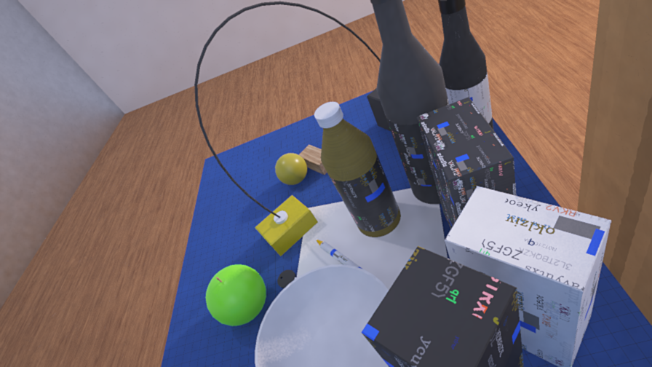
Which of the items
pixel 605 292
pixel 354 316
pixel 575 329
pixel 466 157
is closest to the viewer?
pixel 575 329

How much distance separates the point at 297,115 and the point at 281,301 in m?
2.056

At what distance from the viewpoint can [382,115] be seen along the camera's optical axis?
66.0 centimetres

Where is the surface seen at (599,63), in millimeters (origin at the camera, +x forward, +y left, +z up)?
(792, -577, 253)

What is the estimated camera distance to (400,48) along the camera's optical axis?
1.278 feet

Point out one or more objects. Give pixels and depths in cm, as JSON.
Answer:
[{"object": "bottle", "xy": [356, 173], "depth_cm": 44.6}, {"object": "box", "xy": [535, 264], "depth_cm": 26.5}, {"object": "key", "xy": [286, 278], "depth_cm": 54.3}, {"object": "ball", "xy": [291, 169], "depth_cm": 64.4}]

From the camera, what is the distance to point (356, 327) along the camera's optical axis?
17.84 inches

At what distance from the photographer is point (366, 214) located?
1.633 feet

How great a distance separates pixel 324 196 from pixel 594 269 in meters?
0.415

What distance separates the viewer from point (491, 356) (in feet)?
0.712

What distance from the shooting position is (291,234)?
1.884 ft

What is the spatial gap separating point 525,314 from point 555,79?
1812 mm

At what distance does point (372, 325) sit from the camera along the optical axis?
23.5cm

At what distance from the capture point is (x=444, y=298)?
9.00 inches

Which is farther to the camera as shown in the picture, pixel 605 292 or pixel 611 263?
pixel 611 263

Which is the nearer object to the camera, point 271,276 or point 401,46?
point 401,46

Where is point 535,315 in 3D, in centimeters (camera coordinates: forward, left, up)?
(30.7, -17.1, -10.8)

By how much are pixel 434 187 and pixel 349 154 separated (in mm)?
146
